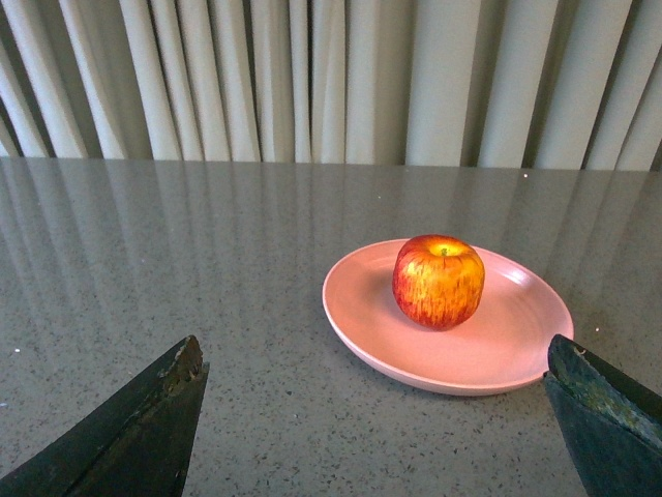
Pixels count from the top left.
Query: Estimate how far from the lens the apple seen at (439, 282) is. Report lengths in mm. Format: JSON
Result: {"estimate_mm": 301}
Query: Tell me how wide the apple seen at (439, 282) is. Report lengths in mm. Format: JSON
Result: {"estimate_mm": 67}
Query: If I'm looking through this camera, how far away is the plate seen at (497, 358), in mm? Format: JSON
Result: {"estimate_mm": 309}
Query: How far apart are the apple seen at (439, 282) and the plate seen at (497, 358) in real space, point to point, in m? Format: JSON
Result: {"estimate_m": 0.075}
